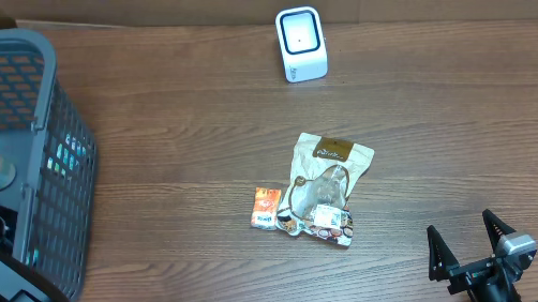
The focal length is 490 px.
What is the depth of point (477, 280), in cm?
67.4
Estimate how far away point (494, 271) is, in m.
0.683
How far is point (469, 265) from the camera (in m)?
0.680
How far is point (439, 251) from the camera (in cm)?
69.9
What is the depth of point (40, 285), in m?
0.504
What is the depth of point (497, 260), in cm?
74.1
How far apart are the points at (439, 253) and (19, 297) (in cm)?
51.7
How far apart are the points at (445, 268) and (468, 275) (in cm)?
3.3
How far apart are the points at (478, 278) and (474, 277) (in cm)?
0.6
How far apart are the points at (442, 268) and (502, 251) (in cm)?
12.4
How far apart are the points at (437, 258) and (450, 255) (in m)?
0.044
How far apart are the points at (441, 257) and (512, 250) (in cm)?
11.6
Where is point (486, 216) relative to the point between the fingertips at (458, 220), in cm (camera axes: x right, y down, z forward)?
4.7, -0.4, 1.2
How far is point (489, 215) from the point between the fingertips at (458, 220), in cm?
4.9
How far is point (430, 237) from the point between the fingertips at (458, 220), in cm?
5.3
